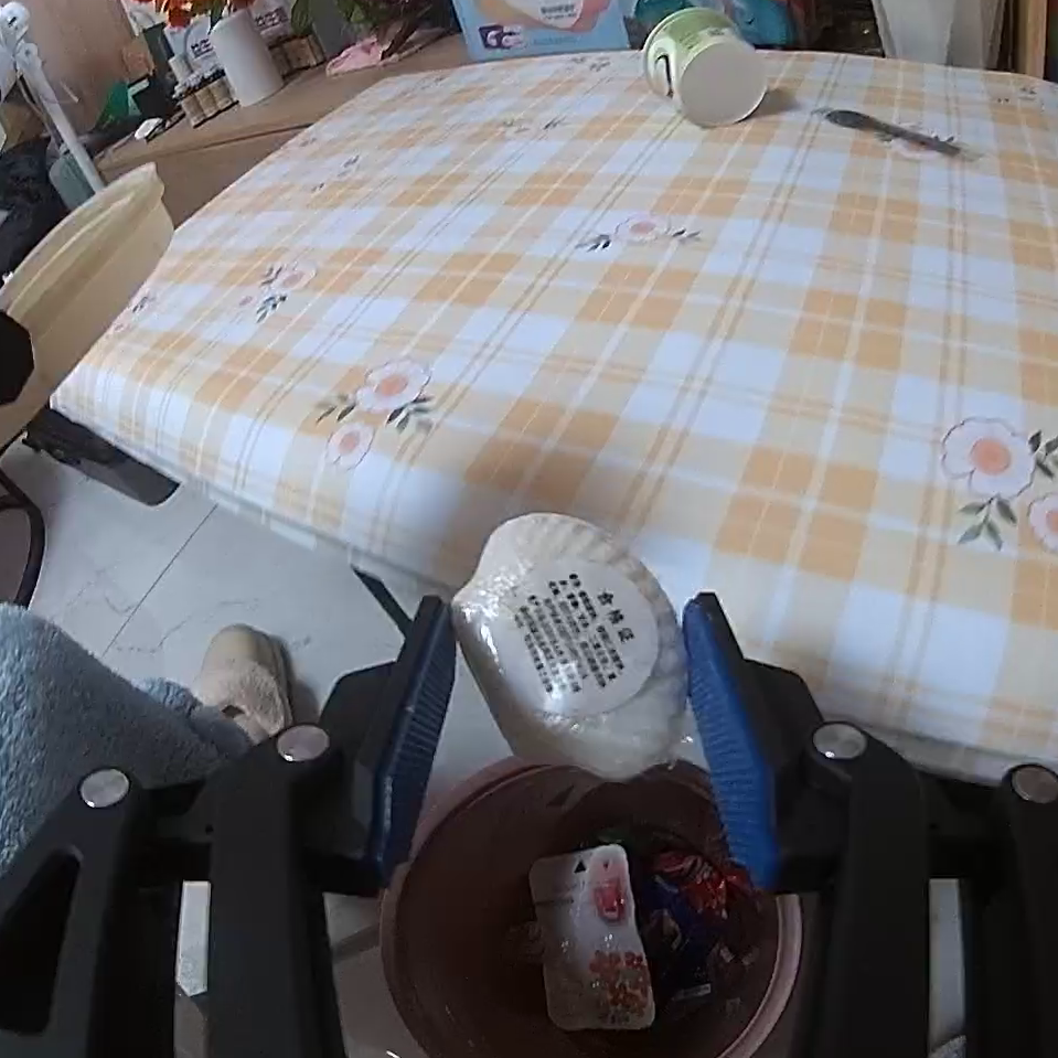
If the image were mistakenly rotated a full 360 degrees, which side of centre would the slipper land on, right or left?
left
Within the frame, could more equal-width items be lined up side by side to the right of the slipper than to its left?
yes
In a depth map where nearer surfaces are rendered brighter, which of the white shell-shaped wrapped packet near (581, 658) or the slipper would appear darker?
the slipper
